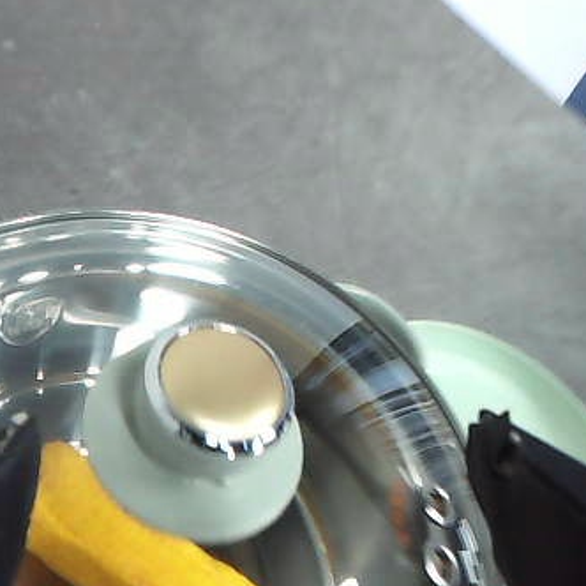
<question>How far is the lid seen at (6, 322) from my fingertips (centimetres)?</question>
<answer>22.5</answer>
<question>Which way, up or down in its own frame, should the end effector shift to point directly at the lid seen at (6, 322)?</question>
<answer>down</answer>
